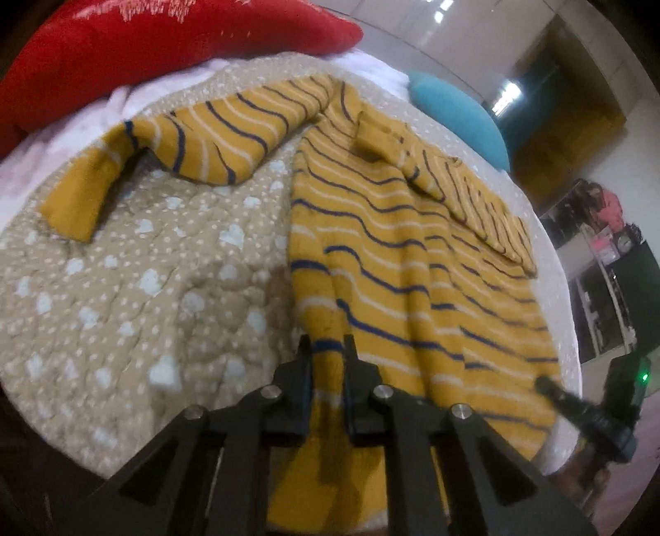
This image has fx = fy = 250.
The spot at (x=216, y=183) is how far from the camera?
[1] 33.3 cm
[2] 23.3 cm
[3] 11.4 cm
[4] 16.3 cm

4

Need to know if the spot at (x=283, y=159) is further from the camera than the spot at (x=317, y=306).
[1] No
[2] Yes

2

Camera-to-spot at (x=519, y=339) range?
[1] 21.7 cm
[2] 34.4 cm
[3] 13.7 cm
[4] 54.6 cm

1

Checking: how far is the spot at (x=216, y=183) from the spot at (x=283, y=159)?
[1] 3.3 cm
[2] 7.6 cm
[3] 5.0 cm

2

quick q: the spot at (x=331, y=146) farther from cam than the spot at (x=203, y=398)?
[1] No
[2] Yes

2

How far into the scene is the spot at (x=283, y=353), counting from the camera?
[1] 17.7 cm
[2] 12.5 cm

2

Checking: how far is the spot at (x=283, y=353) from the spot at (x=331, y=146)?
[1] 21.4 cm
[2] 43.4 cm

1

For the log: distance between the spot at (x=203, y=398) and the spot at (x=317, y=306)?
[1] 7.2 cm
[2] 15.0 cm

1

